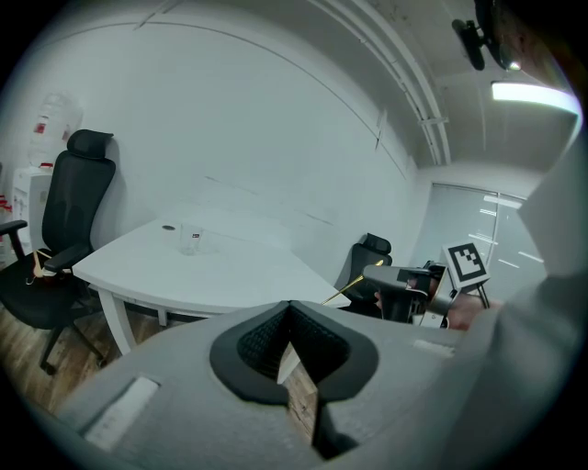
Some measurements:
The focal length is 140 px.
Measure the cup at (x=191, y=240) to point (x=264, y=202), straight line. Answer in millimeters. That's roughly 542 mm.
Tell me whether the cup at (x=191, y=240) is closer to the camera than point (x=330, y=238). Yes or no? Yes.
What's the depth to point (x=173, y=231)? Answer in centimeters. Around 55.2 cm.
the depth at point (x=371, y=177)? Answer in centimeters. The depth is 131.4 cm.
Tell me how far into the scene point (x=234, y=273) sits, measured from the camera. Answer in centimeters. Estimated at 46.0 cm.
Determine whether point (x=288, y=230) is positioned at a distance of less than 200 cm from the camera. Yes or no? Yes.
